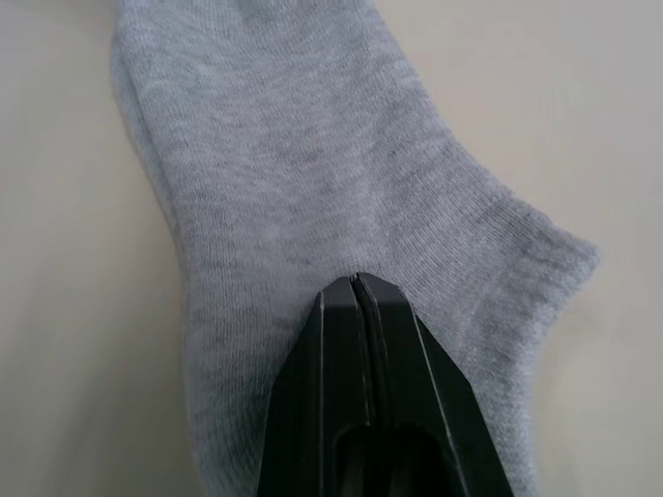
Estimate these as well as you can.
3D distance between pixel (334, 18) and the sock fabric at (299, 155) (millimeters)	49
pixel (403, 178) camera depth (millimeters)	103
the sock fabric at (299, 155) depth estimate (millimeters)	107
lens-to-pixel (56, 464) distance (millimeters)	84
